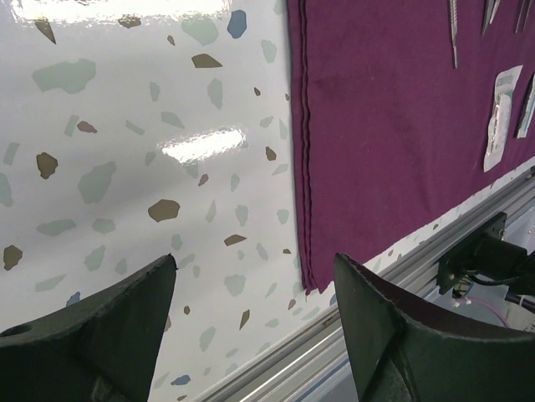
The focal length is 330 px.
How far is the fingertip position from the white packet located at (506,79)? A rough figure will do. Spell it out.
Forty-four centimetres.
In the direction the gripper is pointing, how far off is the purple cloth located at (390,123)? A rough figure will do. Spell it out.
Seventeen centimetres.
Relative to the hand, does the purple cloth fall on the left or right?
Right.
